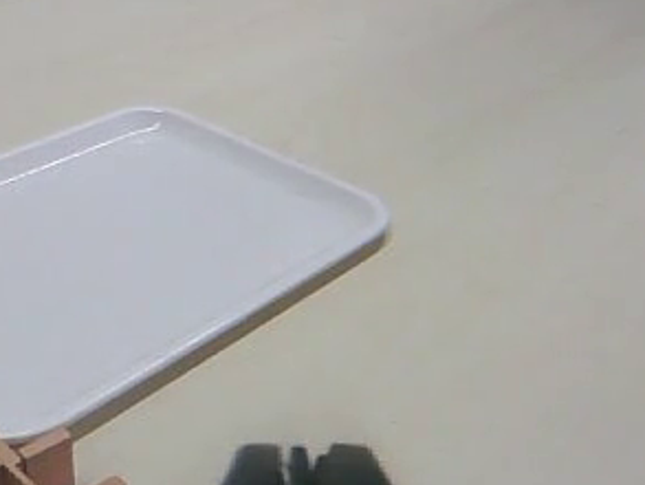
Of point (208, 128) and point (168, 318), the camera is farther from point (208, 128).
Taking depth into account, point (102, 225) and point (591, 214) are 24.4 centimeters apart.
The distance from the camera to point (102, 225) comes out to 53.0 centimeters.
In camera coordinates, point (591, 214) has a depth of 54.9 centimeters.
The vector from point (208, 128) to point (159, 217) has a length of 9.1 centimeters.
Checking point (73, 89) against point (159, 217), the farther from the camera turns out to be point (73, 89).
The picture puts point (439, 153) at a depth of 61.0 centimeters.
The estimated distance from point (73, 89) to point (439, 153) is 23.5 centimeters.
